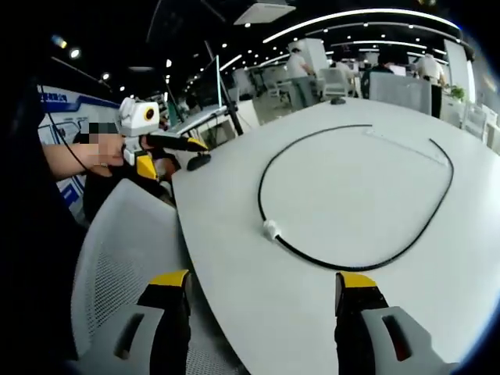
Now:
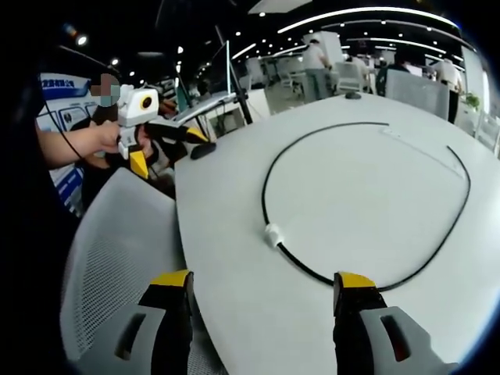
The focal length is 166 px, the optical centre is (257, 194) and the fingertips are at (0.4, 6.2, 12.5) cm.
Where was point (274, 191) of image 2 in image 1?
[269, 192]
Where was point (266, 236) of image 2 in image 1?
[265, 230]
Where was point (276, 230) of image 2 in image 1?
[273, 224]
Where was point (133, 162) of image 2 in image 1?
[141, 166]
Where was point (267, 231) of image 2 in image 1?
[265, 226]
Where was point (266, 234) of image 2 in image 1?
[265, 229]
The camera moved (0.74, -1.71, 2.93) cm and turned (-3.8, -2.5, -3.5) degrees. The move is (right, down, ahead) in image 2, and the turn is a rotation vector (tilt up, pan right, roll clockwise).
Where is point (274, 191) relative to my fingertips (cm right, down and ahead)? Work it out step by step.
Match in image 1: (269, 192)
Lens distortion: small
Without the rotation = (269, 192) rotated by (3.8, 2.5, 3.5) degrees = (277, 182)
Parallax in y = 182 - 191 = -9 px, too small to triangulate
Depth by eye ≈ 29.9 cm
Right of the camera = (x - centre x) × depth / focal length = (274 - 257) × 29.9 / 166 = 3.1 cm
Down from the camera = (y - centre y) × depth / focal length = (191 - 194) × 29.9 / 166 = -0.5 cm
Offset = (right, down, depth) - fingertips = (3.1, -0.5, 29.9) - (0.4, 6.2, 12.5) = (2.7, -6.7, 17.4) cm
Would the fingertips close on that exact spot? no
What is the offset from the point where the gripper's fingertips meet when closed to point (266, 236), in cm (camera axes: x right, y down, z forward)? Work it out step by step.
Match in image 1: (265, 230)
Lens distortion: small
Without the rotation = (265, 230) rotated by (3.8, 2.5, 3.5) degrees = (270, 219)
Parallax in y = 219 - 236 = -17 px
Pixels from centre = 219 - 194 = 25 px
Depth = (focal length × move down - pixels from centre × move ahead) / parallax = (166 × (-1.71) - 25 × 2.93) / (-17) = (-283.86 - 73.25) / (-17) = -357.11 / (-17) = 21.0 cm
Right of the camera = (x - centre x) × depth / focal length = (266 - 257) × 21.0 / 166 = 1.1 cm
Down from the camera = (y - centre y) × depth / focal length = (236 - 194) × 21.0 / 166 = 5.3 cm
Offset = (right, down, depth) - fingertips = (1.1, 5.3, 21.0) - (0.4, 6.2, 12.5) = (0.7, -0.9, 8.5) cm
Would the fingertips close on that exact spot? no
